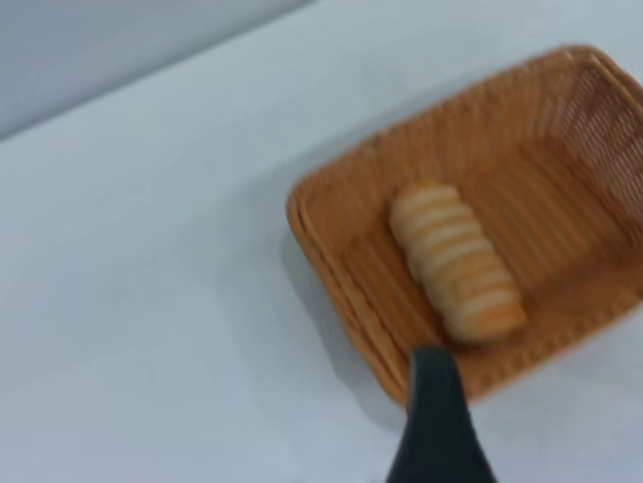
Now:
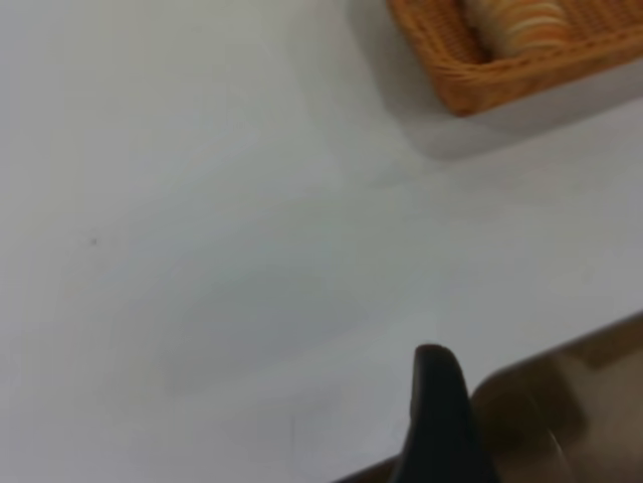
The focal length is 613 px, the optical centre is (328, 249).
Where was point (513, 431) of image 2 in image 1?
out of view
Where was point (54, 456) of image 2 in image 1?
out of view
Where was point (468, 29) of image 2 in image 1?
[409, 279]
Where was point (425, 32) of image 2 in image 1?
[377, 361]
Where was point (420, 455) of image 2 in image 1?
on the gripper
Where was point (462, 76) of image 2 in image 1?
hidden
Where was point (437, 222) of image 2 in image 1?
out of view
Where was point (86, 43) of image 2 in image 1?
out of view
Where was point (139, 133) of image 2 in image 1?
[63, 458]
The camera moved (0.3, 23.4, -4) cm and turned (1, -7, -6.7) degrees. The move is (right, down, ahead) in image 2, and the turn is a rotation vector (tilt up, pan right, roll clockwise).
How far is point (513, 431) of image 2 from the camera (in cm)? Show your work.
In image 1: out of view, so can't triangulate
Depth ~ 122.0 cm
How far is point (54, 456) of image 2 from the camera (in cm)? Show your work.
In image 1: out of view, so can't triangulate
Depth ~ 39.9 cm
